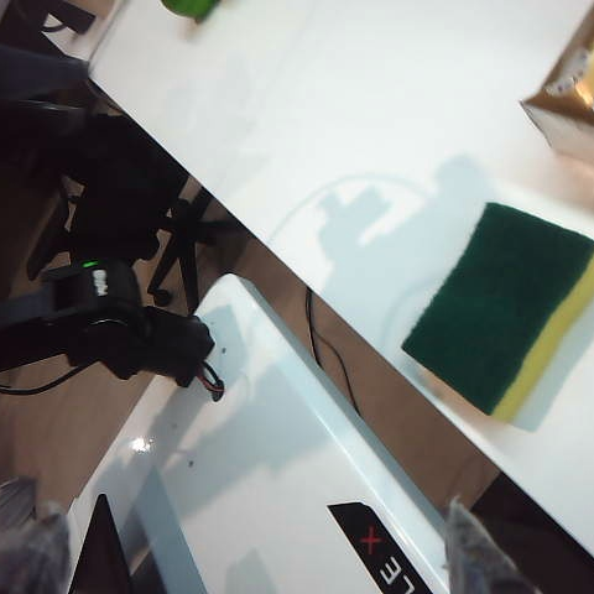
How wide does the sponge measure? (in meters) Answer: 0.068 m
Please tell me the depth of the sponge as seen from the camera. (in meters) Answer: 0.295 m
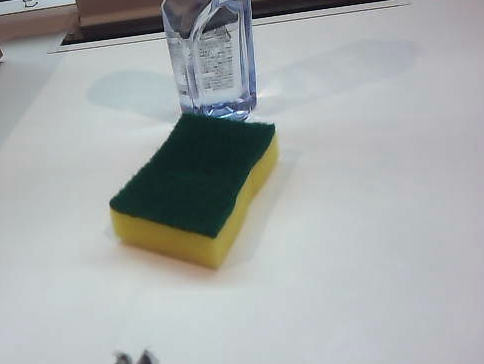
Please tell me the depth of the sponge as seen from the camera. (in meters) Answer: 0.254 m
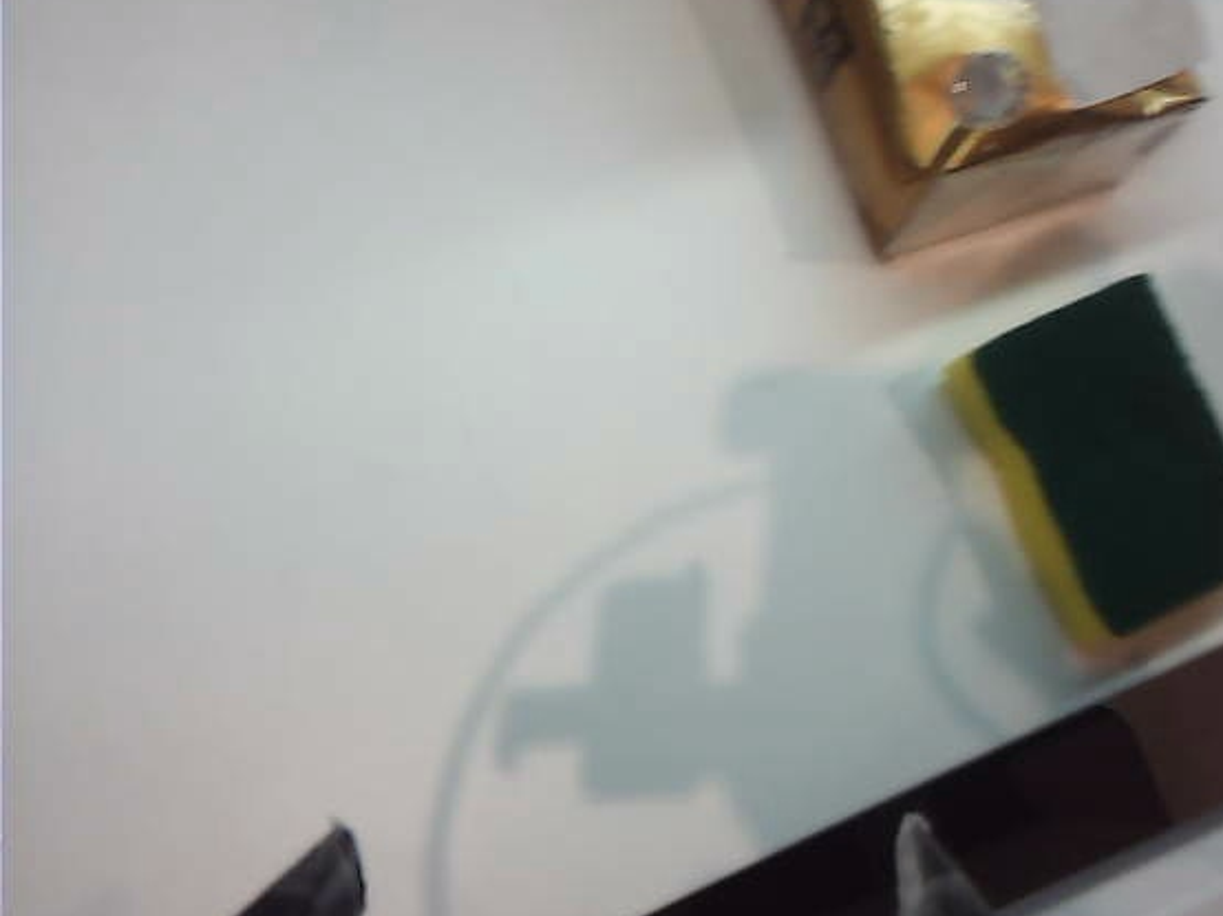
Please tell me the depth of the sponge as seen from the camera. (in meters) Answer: 0.316 m
